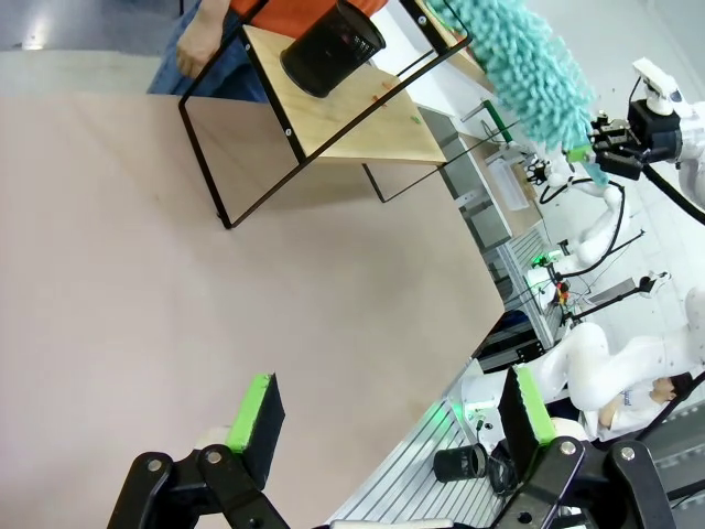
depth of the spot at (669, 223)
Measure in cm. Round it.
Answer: The spot at (669, 223) sits about 296 cm away.
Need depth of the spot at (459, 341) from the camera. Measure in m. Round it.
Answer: That's 0.82 m.
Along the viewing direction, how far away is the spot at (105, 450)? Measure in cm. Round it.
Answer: 28 cm.
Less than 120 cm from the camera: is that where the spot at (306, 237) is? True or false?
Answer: True.
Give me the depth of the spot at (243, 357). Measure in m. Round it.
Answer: That's 0.43 m.
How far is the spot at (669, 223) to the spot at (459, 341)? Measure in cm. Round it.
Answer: Looks like 360 cm.
